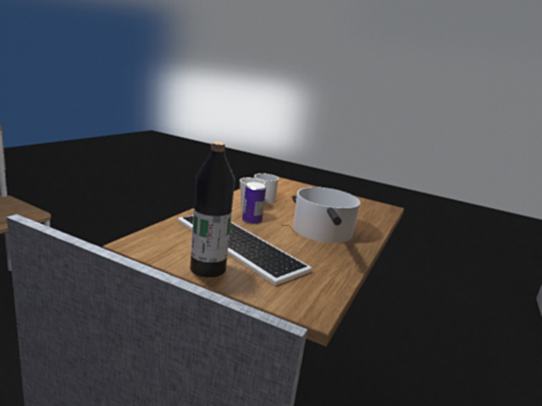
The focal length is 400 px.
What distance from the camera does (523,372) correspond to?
6.798ft

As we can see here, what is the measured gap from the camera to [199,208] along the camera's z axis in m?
0.899

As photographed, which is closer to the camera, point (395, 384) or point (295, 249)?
point (295, 249)

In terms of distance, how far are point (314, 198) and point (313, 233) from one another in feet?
0.614

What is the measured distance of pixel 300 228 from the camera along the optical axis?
1256 millimetres

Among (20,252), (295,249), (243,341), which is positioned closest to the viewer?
(243,341)

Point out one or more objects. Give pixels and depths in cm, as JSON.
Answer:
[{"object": "can", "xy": [253, 203], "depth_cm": 126.4}, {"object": "pot", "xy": [318, 217], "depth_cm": 120.4}, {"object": "bottle", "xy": [212, 214], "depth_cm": 89.4}, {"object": "keyboard", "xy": [259, 255], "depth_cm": 105.2}]

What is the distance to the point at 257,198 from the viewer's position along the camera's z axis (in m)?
1.260

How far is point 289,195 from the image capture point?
1.623m

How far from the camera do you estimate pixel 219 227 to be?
911 millimetres

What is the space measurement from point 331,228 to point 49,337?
76.7 centimetres

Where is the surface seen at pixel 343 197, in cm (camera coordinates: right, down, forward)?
(24.3, -1.8, 135.6)

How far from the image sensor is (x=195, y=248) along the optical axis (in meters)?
0.934

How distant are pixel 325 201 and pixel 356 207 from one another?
17.8 cm

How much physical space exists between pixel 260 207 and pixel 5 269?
192.0 centimetres

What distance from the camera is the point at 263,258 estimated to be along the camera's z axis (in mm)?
1037

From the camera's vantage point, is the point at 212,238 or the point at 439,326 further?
the point at 439,326

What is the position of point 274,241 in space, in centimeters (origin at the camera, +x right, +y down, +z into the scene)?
(1.1, 11.3, 118.6)
